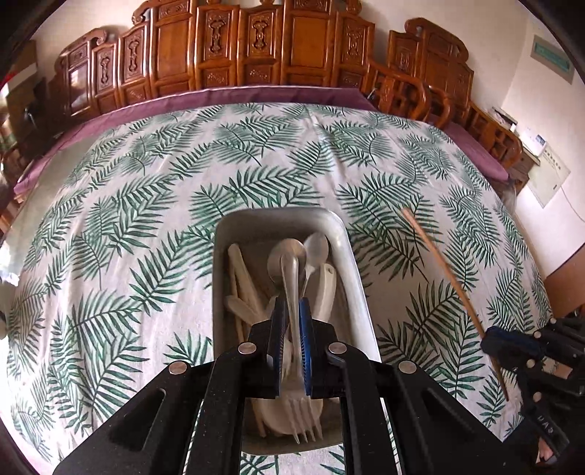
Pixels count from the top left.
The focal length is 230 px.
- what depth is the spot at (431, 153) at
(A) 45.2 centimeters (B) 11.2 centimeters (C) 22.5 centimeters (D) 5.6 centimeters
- (A) 45.2 centimeters
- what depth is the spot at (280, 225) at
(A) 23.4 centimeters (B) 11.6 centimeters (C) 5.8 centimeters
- (A) 23.4 centimeters
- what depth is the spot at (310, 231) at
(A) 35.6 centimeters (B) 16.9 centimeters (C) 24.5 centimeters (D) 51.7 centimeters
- (C) 24.5 centimeters
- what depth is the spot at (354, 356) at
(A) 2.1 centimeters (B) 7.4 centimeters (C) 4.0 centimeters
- (B) 7.4 centimeters
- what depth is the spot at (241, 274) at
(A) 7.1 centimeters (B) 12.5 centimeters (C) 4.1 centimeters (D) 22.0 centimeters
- (D) 22.0 centimeters
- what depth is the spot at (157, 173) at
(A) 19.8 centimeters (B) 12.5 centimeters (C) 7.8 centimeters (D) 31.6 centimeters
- (D) 31.6 centimeters
